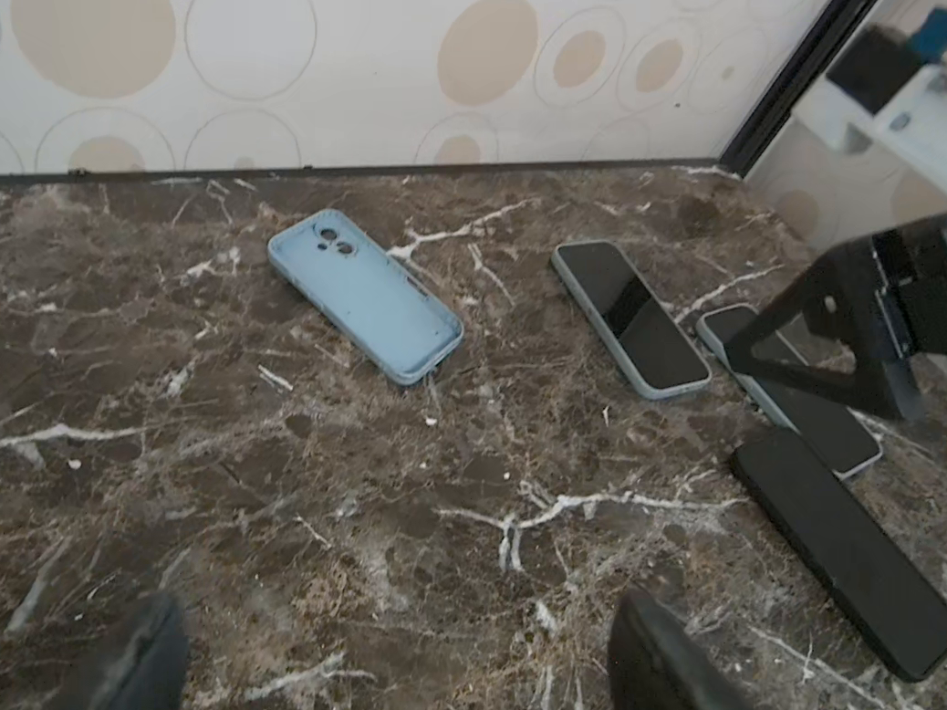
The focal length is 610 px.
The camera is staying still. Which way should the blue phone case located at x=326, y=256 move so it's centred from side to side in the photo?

right

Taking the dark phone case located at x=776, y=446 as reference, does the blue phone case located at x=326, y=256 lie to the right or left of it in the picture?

left

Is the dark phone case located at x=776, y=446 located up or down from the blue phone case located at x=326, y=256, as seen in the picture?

down

